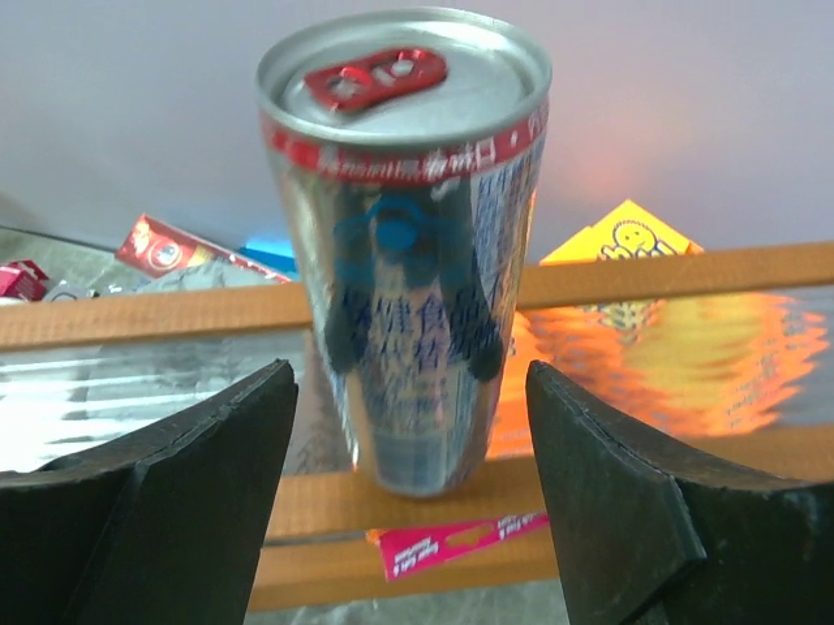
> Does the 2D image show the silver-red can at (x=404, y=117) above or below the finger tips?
The silver-red can at (x=404, y=117) appears above the finger tips in the 2D image.
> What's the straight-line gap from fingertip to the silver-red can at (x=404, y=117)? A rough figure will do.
0.08 metres in a straight line.
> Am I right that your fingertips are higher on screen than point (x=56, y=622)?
Yes.
